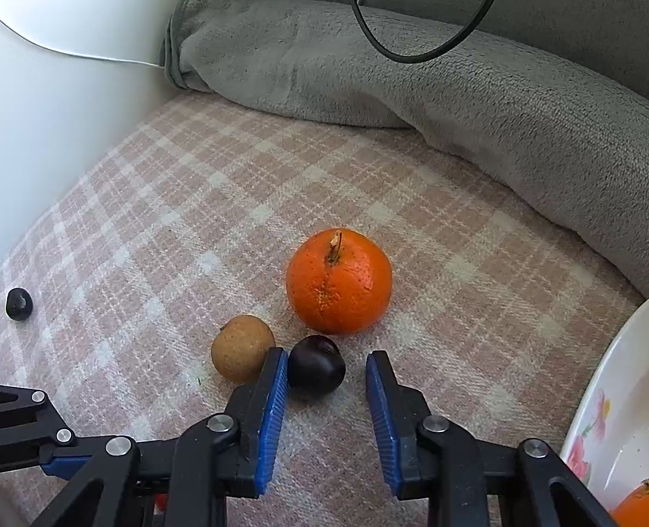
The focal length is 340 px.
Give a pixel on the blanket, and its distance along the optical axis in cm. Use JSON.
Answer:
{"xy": [189, 213], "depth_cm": 19.2}

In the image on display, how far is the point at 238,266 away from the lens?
0.165 m

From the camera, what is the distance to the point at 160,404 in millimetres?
131

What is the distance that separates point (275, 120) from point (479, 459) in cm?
23.6

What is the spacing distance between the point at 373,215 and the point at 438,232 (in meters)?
0.033

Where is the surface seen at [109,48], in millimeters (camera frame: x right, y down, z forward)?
(-210, -215, 233)

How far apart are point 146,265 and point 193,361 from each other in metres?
0.072

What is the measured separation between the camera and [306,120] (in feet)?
0.726

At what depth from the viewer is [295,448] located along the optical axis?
0.375 ft

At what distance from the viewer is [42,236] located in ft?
0.727

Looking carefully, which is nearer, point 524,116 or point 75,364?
point 524,116

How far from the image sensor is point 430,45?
13.6 cm

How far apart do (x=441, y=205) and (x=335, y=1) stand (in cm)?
17.7

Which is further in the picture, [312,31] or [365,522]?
[312,31]

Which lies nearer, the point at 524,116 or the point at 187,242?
the point at 524,116

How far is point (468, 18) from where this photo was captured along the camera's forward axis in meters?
0.139

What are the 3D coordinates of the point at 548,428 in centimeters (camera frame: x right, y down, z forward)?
(8.6, 6.3, 9.8)

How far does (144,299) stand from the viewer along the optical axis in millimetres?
165
